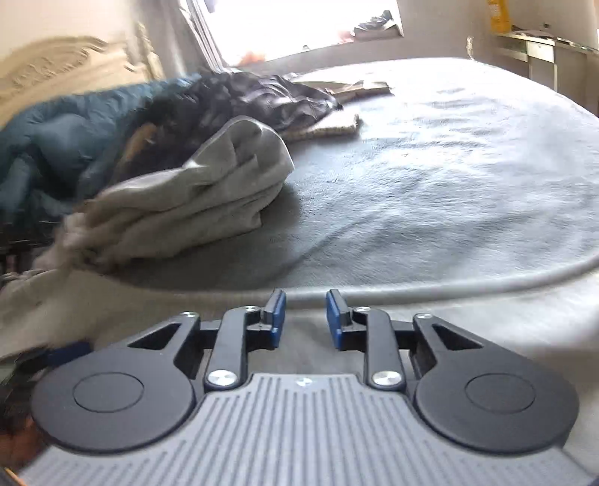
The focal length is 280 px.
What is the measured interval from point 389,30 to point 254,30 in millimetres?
1278

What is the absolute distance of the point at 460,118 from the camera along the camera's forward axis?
1.309ft

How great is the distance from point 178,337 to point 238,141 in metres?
0.242

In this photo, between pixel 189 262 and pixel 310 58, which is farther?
pixel 310 58

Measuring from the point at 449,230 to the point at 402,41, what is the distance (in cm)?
215.7

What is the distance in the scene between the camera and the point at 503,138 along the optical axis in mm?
314

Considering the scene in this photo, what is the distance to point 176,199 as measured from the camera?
25.5 centimetres

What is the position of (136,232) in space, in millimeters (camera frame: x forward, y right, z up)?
(267, -180, 1)

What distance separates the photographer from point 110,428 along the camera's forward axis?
0.112 feet

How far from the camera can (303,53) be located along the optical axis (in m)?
1.911

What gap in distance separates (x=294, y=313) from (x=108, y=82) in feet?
6.146

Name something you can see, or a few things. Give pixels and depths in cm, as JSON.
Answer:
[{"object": "bed", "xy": [468, 168], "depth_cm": 27.9}, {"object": "hem", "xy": [487, 288], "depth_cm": 16.1}]

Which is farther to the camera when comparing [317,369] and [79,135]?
[79,135]

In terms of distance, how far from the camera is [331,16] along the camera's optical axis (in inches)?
80.00

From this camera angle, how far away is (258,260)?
0.839 feet

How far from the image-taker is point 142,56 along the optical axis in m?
1.458

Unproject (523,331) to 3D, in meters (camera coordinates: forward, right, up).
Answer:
(0.123, 0.137, -0.061)

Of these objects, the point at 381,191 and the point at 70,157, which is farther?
the point at 70,157
